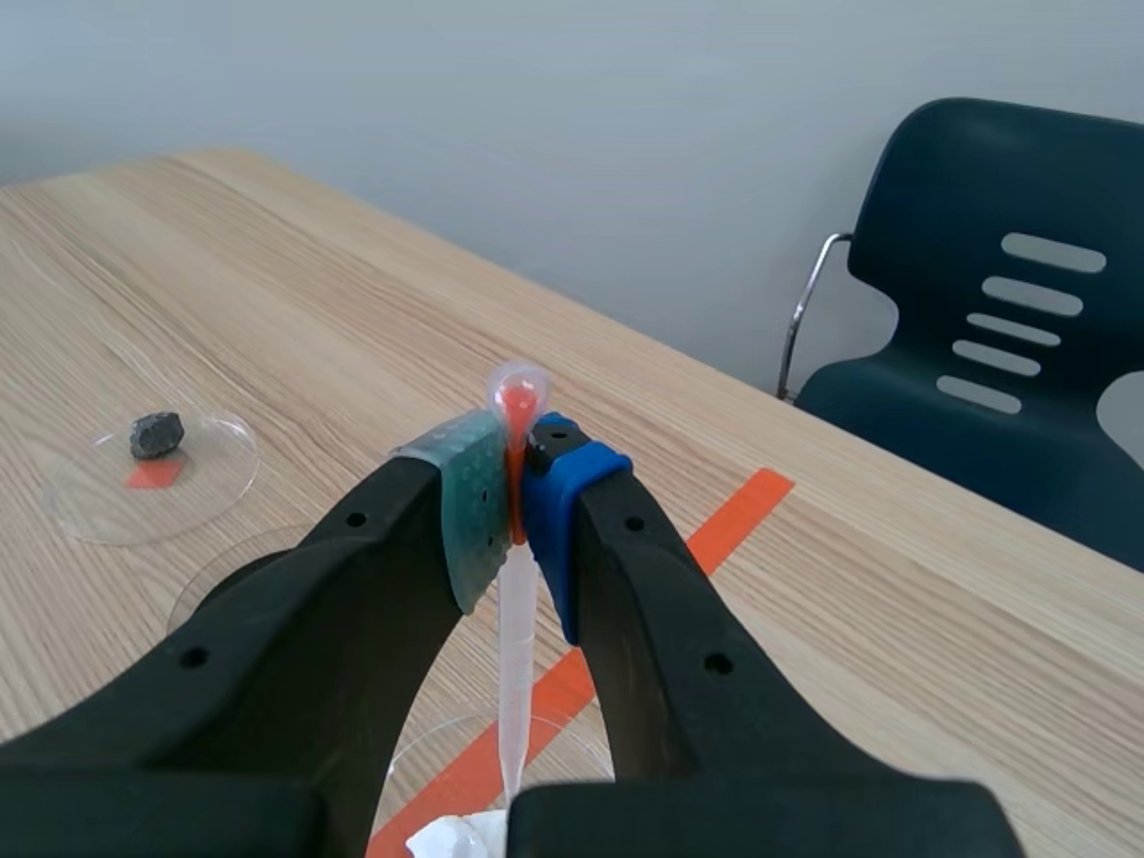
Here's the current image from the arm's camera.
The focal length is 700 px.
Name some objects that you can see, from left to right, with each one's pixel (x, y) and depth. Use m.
- clear plastic dish: [102, 494], 0.330 m
- dark gray rock: [154, 435], 0.341 m
- orange tape strip: [159, 472], 0.343 m
- clear plastic dish: [267, 544], 0.315 m
- orange tape strip: [471, 783], 0.240 m
- clear plastic dish: [574, 755], 0.251 m
- dark blue chair: [1007, 242], 0.826 m

